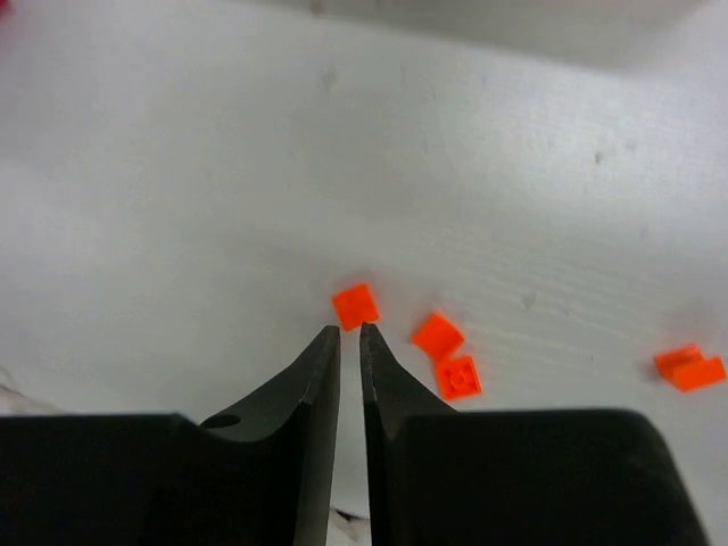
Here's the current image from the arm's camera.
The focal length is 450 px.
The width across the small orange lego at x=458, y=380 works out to 16 mm.
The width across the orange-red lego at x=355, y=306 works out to 16 mm.
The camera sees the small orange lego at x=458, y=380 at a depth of 185 mm.
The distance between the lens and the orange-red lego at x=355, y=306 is 189 mm.
